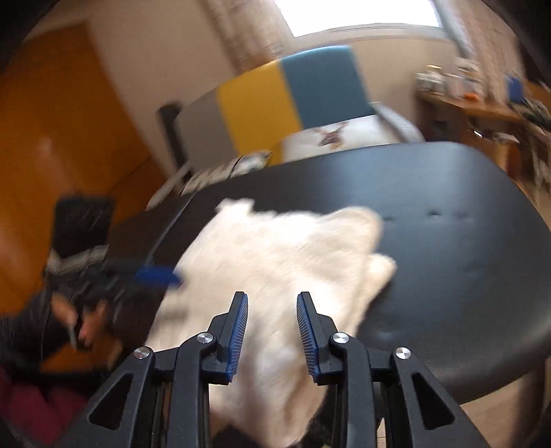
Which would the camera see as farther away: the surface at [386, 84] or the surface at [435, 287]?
surface at [386, 84]
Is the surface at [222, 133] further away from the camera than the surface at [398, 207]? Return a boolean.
true
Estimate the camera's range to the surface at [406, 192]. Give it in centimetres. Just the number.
25.3
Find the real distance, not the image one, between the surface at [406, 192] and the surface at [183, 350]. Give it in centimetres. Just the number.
31.2
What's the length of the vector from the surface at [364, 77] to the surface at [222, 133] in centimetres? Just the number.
85.0
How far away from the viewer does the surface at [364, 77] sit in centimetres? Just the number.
82.4
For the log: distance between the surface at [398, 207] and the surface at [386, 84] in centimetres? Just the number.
109.6
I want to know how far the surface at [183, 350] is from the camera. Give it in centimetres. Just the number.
6.7
